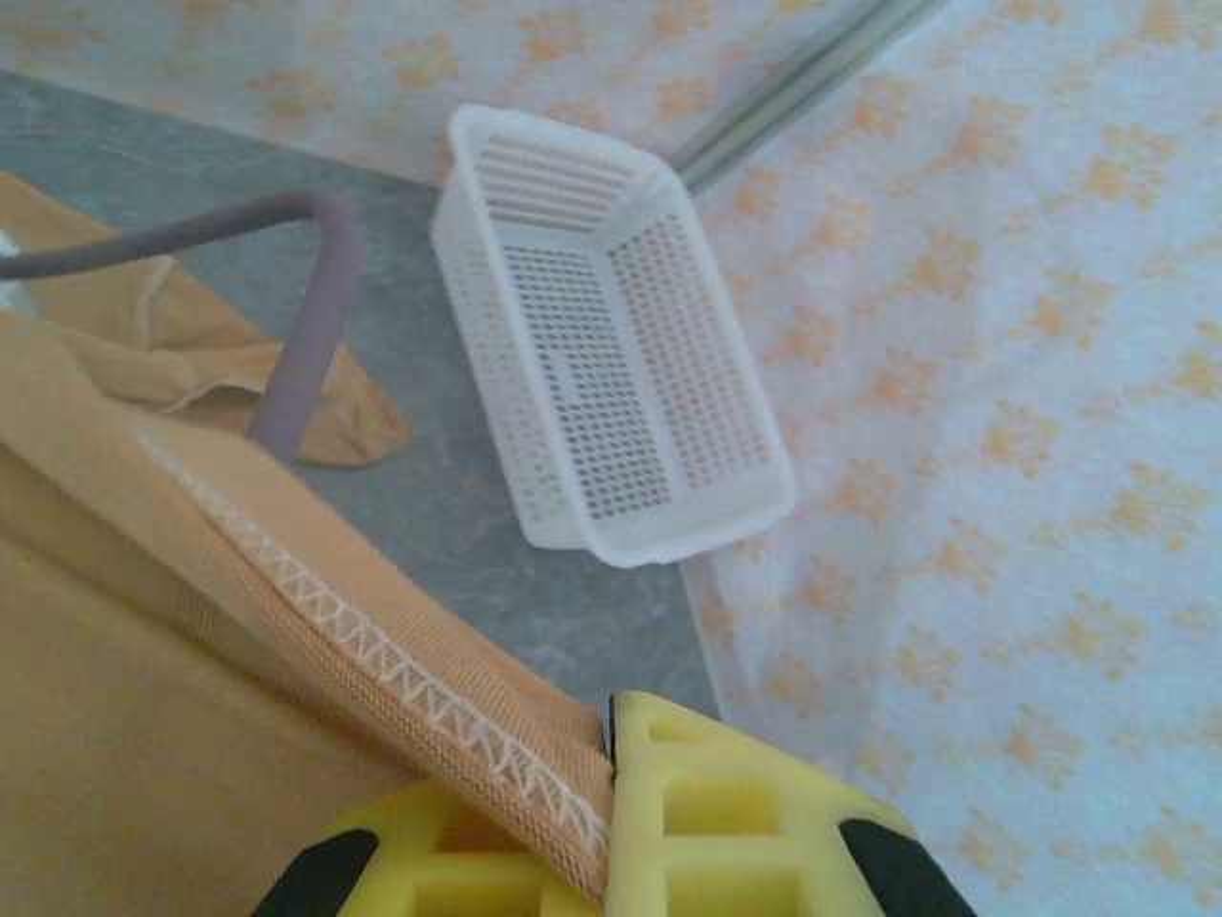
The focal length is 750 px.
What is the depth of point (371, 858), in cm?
6.3
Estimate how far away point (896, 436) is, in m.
0.600
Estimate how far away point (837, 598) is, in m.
0.642
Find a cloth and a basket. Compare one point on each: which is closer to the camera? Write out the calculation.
Cloth: at (969, 256), depth: about 55.5 cm
Basket: at (631, 419), depth: about 69.1 cm
Comparison: 55.5 < 69.1
Closer: cloth
